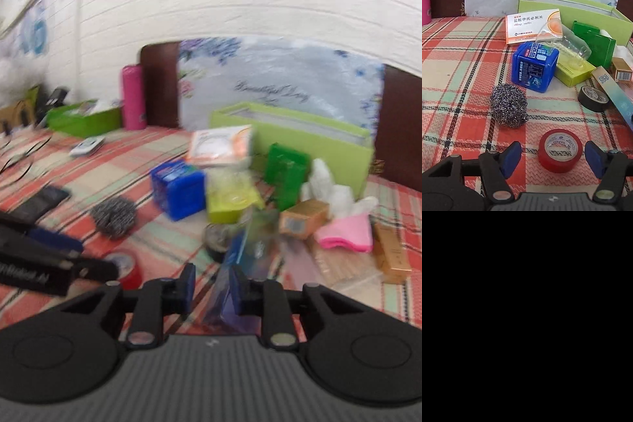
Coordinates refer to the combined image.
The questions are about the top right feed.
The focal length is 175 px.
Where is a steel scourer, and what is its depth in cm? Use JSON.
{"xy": [508, 107], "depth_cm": 17.6}
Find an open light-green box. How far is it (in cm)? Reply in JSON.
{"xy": [578, 10], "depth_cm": 33.7}
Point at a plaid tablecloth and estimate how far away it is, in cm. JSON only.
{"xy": [461, 74], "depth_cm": 25.5}
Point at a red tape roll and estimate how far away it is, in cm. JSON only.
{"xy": [560, 150], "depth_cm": 19.3}
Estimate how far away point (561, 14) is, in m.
0.343
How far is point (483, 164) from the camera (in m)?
0.084
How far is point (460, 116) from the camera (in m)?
0.197
